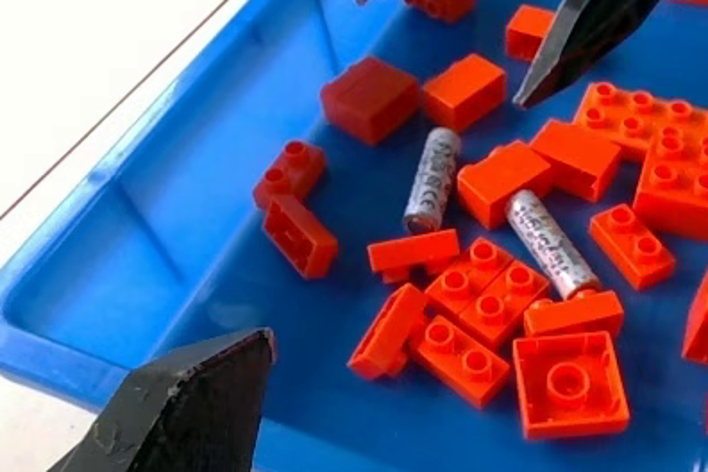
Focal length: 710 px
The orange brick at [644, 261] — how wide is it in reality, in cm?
~1.6 centimetres
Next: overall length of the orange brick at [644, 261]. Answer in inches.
~1.1 inches
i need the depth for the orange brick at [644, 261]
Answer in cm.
~22.7 centimetres
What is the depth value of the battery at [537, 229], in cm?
~23.4 centimetres
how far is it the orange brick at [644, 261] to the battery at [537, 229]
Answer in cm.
~3.6 centimetres
